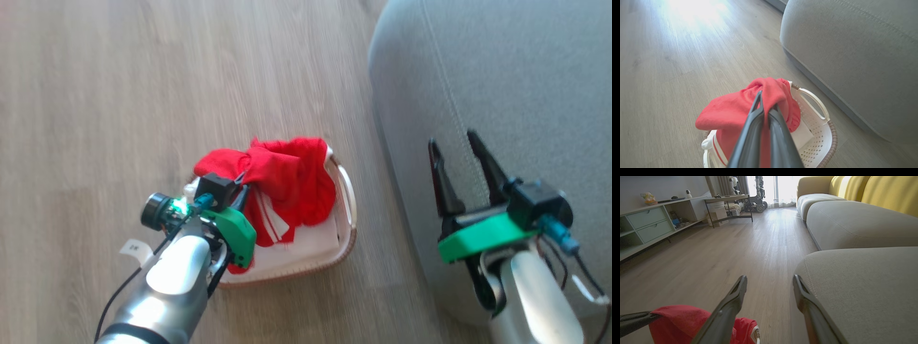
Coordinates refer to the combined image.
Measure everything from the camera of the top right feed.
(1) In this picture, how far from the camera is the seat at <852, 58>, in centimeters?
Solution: Maybe 28.1 cm.
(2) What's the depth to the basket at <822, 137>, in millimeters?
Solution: Roughly 309 mm.
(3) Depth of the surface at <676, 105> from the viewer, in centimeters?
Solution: It's about 46.5 cm away.
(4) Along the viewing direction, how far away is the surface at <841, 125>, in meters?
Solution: About 0.437 m from the camera.
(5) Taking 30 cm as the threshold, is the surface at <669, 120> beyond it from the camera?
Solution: Yes.
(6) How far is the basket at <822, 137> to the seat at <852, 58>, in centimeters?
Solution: Around 22.4 cm, point to point.
